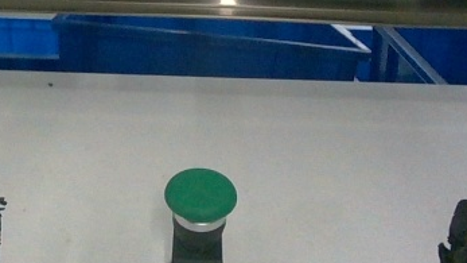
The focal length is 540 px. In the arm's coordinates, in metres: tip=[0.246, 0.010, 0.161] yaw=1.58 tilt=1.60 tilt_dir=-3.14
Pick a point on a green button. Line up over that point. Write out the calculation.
Green button: at (199, 194)
Where the gripper would land: below the picture
Error right in the picture ≈ 0.007 m
Error up in the picture ≈ 0.151 m
Picture right, in the arm's axes = (cos(yaw), sin(yaw)) = (cos(1.58), sin(1.58)) = (-0.009, 1.000)
Picture up, in the arm's axes = (-sin(yaw), cos(yaw)) = (-1.000, -0.009)
Move = error right × picture right + error up × picture up = 0.007 × (-0.009, 1.000) + 0.151 × (-1.000, -0.009) = (-0.151, 0.006) m
New position = tip + move = (0.246, 0.010) + (-0.151, 0.006) = (0.095, 0.016) m
Distance to move = √((-0.151)² + 0.006²) = 0.151 m
Lined up to begin with (within 0.02 m)? 0.151 ≥ 0.02, so no
